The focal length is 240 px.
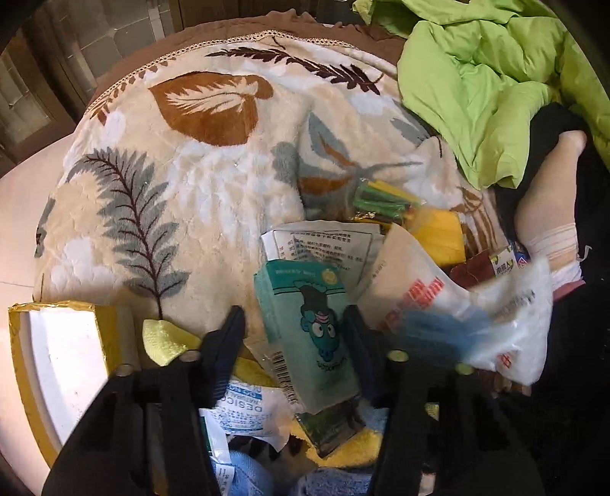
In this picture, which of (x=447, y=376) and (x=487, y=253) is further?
(x=487, y=253)

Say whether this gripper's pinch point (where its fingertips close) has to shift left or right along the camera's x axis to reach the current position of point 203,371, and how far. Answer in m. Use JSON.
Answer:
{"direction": "left", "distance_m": 0.032}

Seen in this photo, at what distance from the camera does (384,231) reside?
6.38 inches

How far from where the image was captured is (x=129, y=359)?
0.378 ft

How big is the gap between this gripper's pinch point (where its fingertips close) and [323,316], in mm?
28

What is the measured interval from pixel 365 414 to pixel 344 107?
257 mm

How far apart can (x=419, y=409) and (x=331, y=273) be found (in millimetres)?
86

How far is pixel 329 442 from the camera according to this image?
3.77 inches

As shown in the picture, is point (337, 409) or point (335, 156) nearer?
point (337, 409)

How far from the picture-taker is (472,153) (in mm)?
209

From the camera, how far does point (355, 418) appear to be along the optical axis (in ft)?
0.353

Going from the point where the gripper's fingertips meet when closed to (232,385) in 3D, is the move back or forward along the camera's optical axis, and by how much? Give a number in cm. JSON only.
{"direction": "back", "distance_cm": 3.0}

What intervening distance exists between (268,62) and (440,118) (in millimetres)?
220

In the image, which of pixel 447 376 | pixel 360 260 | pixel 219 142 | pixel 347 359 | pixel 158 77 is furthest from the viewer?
pixel 158 77

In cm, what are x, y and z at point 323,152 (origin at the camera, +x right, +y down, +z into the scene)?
(2.6, -8.4, 19.0)

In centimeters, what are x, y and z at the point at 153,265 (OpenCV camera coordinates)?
(-10.7, 1.2, 15.5)

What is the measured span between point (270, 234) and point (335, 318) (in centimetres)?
7.7

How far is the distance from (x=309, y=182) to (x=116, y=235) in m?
0.168

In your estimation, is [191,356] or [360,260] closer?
[191,356]

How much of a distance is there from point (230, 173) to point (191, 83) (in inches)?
5.59

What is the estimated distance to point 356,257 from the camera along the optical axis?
0.148 metres

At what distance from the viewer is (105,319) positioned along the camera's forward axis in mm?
104

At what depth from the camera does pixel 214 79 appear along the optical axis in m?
0.197

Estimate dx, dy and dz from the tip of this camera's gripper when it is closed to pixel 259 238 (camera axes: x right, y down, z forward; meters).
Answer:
(-0.024, -0.043, 0.032)

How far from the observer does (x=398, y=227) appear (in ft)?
0.444

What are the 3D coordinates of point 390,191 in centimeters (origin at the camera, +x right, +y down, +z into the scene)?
(7.5, -4.6, 16.9)

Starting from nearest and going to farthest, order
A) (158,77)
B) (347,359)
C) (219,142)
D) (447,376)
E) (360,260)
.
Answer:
(447,376), (347,359), (360,260), (219,142), (158,77)
